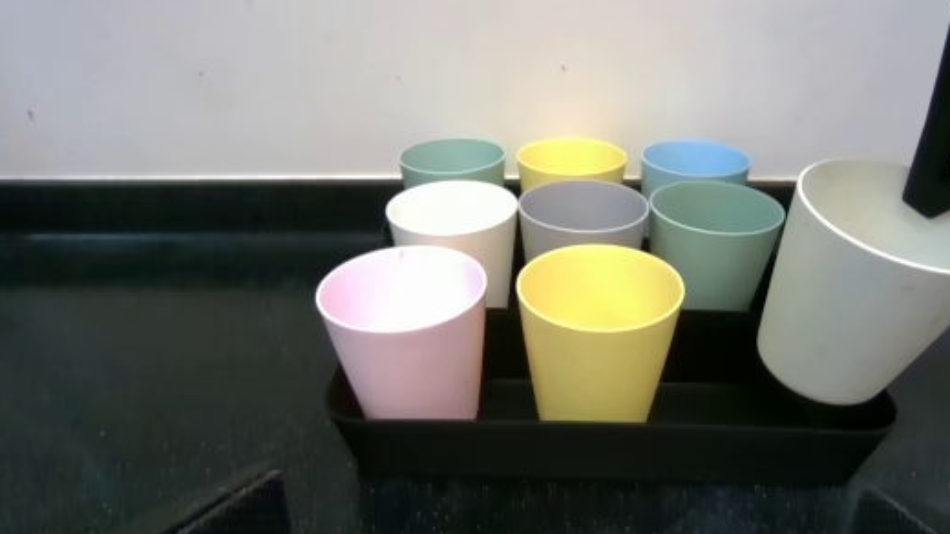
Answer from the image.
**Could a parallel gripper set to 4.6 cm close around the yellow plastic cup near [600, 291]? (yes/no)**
no

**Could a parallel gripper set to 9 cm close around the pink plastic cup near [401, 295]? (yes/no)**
yes

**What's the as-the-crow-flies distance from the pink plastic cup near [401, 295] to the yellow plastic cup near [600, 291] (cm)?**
about 10.3 cm

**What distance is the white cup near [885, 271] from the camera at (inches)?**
about 7.7 in

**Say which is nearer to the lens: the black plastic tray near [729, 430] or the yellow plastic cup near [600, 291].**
the black plastic tray

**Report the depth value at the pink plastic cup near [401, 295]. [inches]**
about 12.1 in

